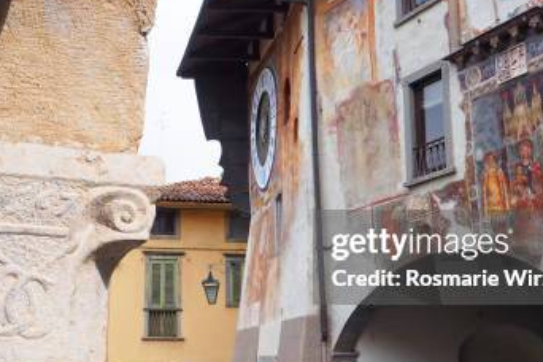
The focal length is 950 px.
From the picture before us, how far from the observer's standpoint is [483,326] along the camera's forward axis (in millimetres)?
12212

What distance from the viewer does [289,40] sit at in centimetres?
1425

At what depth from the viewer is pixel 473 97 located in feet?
30.5

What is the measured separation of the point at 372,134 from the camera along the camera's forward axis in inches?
437

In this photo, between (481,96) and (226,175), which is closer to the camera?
(481,96)

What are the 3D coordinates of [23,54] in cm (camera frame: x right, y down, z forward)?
(-57, -29, 213)

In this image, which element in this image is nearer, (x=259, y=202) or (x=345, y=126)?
(x=345, y=126)

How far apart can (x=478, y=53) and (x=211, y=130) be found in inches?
372

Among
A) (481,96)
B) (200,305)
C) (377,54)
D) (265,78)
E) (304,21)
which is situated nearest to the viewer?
(481,96)

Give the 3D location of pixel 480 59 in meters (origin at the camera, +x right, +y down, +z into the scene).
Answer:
(2.01, -1.17, 9.25)

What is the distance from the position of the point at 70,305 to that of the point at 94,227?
179 mm

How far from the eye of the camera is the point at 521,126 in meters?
8.61

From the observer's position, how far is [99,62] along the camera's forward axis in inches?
86.4

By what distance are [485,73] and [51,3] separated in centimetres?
749

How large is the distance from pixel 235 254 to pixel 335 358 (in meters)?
12.0

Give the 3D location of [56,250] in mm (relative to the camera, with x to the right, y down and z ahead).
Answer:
(-471, 152, 2068)

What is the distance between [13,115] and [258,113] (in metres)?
14.2

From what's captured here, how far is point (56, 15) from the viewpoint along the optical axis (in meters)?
2.17

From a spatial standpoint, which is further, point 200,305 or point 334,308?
point 200,305

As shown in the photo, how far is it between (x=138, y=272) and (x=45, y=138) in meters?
21.1

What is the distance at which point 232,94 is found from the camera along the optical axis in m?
18.1

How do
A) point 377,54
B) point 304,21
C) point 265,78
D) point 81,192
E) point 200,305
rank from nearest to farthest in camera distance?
point 81,192 < point 377,54 < point 304,21 < point 265,78 < point 200,305

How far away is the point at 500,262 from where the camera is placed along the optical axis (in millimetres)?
10076
